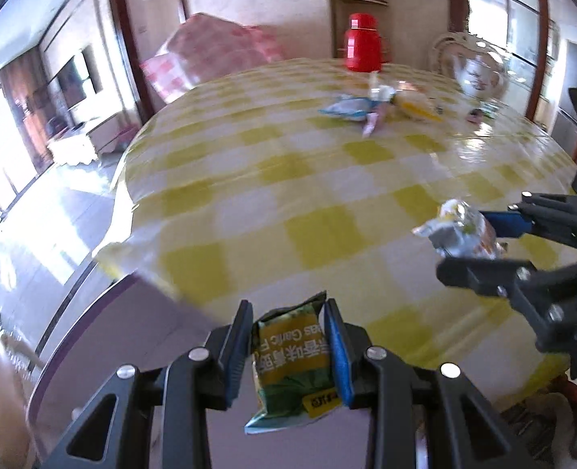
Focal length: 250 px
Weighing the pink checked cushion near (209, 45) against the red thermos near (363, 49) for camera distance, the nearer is the red thermos.
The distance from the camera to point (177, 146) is 14.6 inches.
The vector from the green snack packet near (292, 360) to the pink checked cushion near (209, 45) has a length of 56.3 inches.
